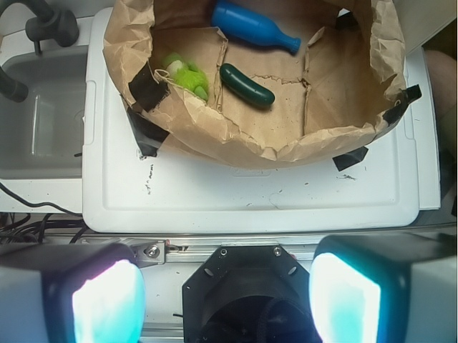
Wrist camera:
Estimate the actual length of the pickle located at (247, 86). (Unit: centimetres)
7.4

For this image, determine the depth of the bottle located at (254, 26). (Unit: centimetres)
27.2

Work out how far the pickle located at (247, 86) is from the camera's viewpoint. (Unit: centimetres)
27.5

